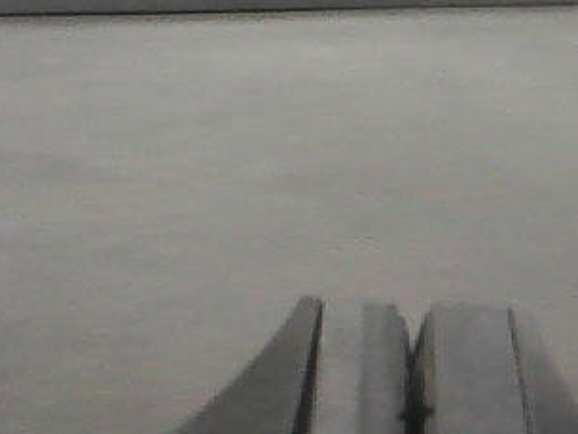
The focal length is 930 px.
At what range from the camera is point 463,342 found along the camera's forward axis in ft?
0.358

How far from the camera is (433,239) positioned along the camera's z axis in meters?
0.521

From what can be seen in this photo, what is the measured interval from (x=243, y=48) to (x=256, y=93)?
5.04 inches

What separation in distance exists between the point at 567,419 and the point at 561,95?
603 mm

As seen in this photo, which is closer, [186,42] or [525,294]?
[525,294]

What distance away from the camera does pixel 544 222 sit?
54.0 cm

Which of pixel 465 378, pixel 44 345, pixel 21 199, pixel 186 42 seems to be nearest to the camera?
pixel 465 378

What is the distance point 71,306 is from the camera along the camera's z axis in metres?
0.438

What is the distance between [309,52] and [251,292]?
41.7 centimetres

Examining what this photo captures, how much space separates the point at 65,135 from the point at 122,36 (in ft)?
0.810

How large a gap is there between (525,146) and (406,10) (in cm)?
39.4

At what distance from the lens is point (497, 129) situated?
625mm

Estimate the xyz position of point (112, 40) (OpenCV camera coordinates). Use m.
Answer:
(-0.153, -0.155, 0.840)

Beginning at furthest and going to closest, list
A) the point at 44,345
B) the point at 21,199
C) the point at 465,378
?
the point at 21,199 → the point at 44,345 → the point at 465,378

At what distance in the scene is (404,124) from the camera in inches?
25.29

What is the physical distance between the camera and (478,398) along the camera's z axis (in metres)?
0.100

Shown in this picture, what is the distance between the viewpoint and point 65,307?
437 mm

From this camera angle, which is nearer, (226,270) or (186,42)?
(226,270)

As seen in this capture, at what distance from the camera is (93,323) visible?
424mm

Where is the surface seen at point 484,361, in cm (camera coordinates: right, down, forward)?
(2.2, 1.6, 10.6)

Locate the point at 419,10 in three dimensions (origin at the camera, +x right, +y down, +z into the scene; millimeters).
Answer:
(135, -214, 952)

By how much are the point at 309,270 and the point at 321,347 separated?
0.364 meters

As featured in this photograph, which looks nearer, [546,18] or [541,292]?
[541,292]
